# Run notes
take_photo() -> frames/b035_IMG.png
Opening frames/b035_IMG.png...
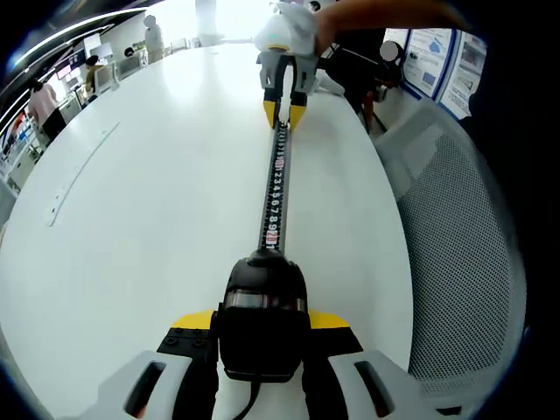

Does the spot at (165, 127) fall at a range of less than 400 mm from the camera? yes
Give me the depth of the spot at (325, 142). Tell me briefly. 280 mm, roughly.
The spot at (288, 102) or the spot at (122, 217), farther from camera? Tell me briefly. That would be the spot at (288, 102).
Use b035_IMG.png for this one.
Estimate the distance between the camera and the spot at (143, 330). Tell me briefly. I'd say 130 mm.
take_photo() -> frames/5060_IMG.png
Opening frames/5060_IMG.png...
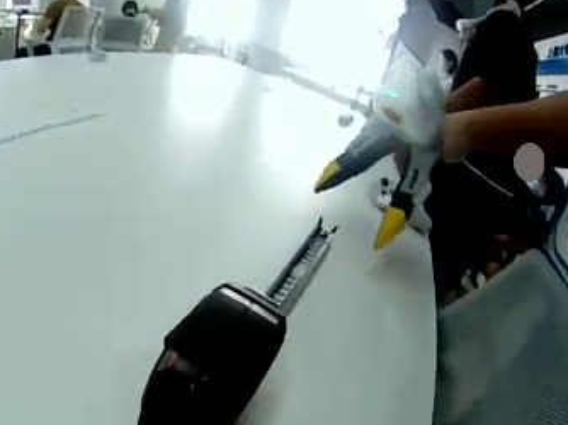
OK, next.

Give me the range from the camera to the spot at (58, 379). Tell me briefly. It's 162 mm away.
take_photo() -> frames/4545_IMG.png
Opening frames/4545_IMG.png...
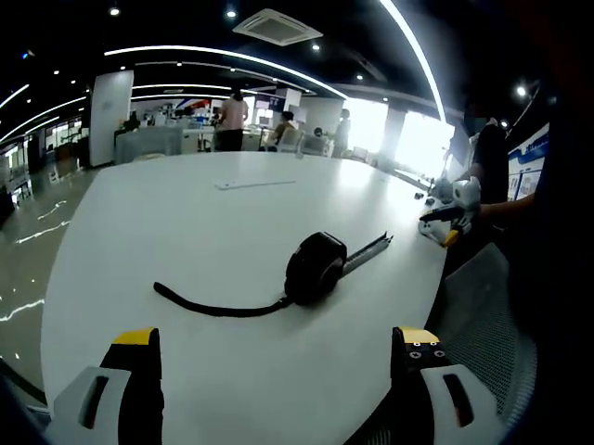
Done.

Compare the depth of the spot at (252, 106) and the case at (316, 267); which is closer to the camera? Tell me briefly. The case at (316, 267) is closer.
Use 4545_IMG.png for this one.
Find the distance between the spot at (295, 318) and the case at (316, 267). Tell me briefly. Best guess: 70 mm.
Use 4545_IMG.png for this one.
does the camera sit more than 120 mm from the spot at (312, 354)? yes
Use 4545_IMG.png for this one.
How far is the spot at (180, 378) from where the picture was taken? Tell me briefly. About 132 mm.
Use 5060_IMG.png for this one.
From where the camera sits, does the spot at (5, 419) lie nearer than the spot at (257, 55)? yes
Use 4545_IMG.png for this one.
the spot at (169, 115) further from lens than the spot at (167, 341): yes
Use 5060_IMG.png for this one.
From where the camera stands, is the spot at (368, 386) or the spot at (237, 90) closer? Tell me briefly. I'd say the spot at (368, 386).
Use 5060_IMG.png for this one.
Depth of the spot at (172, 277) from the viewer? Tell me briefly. I'd estimate 281 mm.
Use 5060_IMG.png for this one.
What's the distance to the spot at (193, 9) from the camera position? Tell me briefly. Its depth is about 4976 mm.
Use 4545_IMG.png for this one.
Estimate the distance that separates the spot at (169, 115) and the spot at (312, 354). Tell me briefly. Best guess: 6259 mm.
